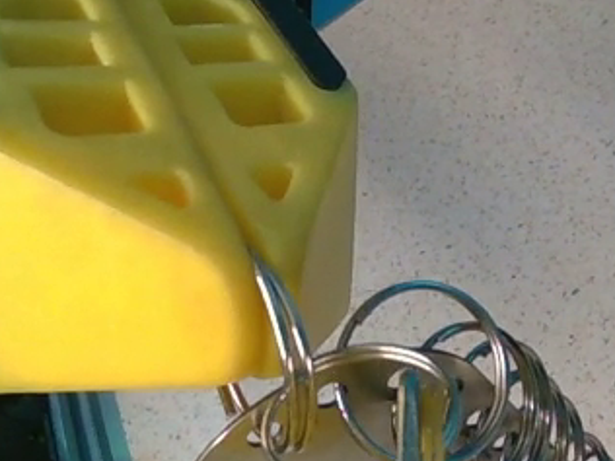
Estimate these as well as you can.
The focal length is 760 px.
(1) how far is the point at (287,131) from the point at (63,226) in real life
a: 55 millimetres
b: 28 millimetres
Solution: b: 28 millimetres
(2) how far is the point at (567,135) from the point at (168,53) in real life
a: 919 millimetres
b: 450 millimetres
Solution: b: 450 millimetres
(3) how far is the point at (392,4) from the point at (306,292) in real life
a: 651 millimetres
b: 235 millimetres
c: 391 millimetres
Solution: a: 651 millimetres
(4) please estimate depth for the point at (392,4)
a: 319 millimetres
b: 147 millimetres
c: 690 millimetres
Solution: c: 690 millimetres
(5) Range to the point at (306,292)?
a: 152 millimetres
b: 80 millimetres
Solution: b: 80 millimetres
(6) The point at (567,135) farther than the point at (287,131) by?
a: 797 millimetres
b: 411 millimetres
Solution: b: 411 millimetres
